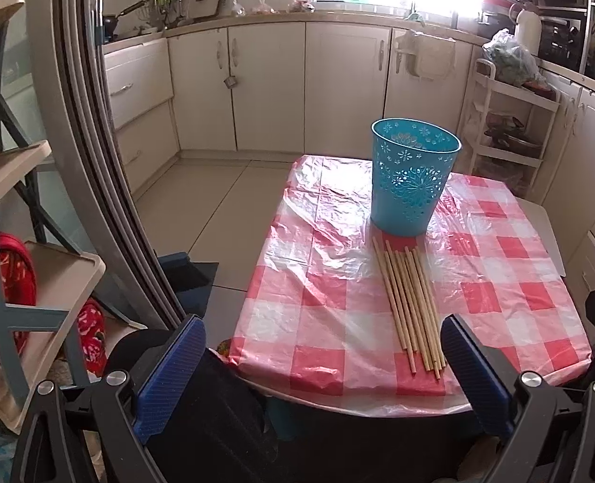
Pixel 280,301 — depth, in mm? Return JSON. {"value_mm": 355}
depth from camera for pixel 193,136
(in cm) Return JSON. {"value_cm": 148.6}
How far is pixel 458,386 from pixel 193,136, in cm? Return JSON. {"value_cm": 162.6}
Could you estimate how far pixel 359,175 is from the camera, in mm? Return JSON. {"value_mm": 584}
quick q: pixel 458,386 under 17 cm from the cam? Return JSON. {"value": false}
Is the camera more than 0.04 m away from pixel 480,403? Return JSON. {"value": true}
